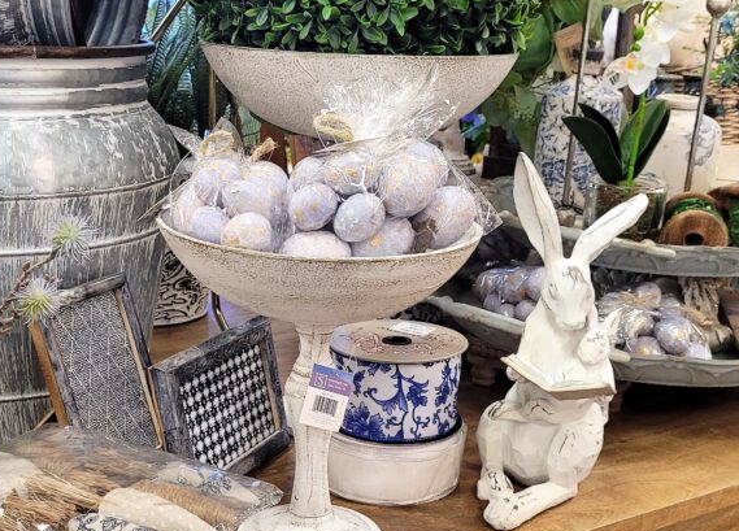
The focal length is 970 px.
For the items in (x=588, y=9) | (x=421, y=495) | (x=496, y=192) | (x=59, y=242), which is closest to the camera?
(x=59, y=242)

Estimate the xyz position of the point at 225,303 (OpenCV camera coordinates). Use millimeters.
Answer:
(-214, 56, 1433)

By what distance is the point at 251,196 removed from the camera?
670mm

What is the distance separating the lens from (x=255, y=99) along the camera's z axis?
3.28 feet

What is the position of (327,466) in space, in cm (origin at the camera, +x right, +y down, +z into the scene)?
(-4, 18, 85)

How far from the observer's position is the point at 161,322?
128cm

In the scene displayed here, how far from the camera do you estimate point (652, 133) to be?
3.51ft

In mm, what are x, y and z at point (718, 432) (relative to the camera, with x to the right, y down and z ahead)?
(381, 184, 1071)

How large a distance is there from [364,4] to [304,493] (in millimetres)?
456

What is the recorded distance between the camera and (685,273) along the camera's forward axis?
1037mm

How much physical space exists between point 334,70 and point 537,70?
0.43 meters

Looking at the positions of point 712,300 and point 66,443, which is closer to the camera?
point 66,443

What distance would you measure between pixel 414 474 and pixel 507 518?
3.5 inches

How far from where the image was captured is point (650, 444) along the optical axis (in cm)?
104

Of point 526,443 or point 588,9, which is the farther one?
point 588,9

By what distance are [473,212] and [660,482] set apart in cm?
41

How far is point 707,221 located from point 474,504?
41 centimetres

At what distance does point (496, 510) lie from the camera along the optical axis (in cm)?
85

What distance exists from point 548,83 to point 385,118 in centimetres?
58

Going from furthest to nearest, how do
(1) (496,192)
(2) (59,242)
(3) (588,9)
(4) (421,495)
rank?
(1) (496,192), (3) (588,9), (4) (421,495), (2) (59,242)

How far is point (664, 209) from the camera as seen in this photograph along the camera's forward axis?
1093 millimetres

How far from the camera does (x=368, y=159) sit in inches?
26.7

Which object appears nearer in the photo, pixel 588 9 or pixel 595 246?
pixel 595 246
